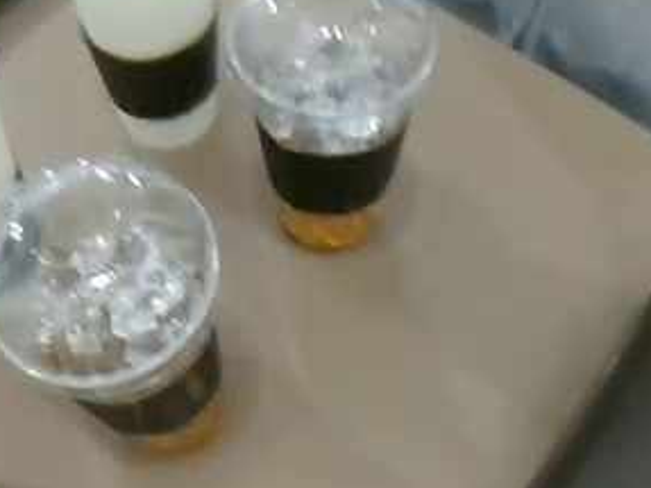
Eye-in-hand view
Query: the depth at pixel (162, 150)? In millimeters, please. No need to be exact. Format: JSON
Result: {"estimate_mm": 506}
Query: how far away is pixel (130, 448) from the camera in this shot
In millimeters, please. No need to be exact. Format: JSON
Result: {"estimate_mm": 412}
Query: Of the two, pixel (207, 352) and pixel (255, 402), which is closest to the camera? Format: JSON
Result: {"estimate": "pixel (207, 352)"}
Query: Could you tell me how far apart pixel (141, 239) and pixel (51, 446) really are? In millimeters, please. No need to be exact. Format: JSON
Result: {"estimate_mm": 194}
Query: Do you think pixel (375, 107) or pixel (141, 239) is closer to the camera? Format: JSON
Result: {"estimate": "pixel (141, 239)"}
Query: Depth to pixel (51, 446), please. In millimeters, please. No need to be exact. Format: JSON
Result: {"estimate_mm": 412}
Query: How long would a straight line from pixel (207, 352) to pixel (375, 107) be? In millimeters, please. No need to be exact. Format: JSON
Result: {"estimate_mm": 123}
